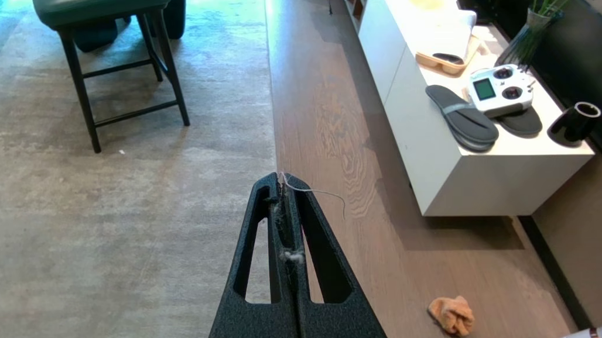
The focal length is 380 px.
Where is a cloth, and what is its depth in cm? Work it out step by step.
Position in the image: (451, 316)
Endpoints: (440, 326), (467, 302)
Size in the image = sqrt((467 - 440)**2 + (326 - 302)**2) = 36 px
Real size ~ 11.0 cm
Depth = focal length * real size / size in the image = 380 * 11.0 / 36 = 116.1 cm
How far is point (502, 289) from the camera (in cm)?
124.0
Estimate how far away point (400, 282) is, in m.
1.250
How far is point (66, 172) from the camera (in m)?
1.532
